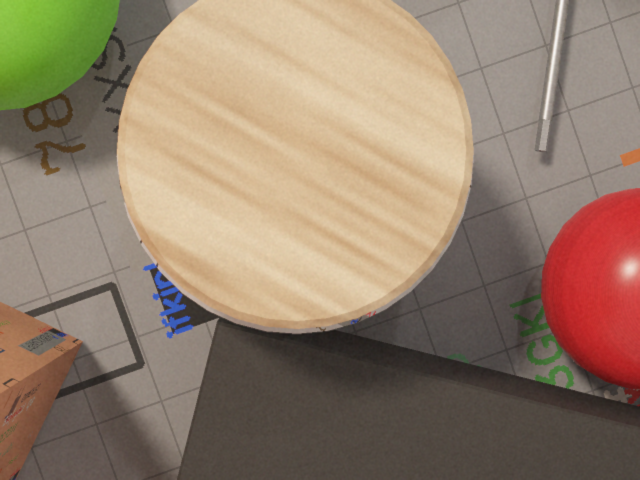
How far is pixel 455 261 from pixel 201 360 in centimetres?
8.9

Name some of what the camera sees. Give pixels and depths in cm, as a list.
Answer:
- jar (295,158): 20.9 cm

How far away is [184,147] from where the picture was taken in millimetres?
209

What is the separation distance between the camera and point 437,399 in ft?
0.872

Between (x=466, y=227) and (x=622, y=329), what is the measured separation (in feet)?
0.221

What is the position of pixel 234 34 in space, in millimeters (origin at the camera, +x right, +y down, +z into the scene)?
(-18, -44, 208)

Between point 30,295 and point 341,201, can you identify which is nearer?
point 341,201

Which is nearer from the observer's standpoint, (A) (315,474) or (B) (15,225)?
(A) (315,474)

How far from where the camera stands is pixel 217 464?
26.5 centimetres

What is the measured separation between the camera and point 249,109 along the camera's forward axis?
20.9 cm

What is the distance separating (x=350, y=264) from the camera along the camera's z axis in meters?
0.210

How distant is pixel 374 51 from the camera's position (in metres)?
0.209

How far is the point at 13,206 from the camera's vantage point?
1.022 feet

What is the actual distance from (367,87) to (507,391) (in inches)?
4.23

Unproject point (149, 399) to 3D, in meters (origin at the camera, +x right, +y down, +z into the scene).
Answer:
(-0.056, 0.052, 0.315)

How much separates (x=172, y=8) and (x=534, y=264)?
0.144 metres

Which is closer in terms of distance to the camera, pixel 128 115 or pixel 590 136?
pixel 128 115

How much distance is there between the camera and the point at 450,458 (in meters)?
0.266
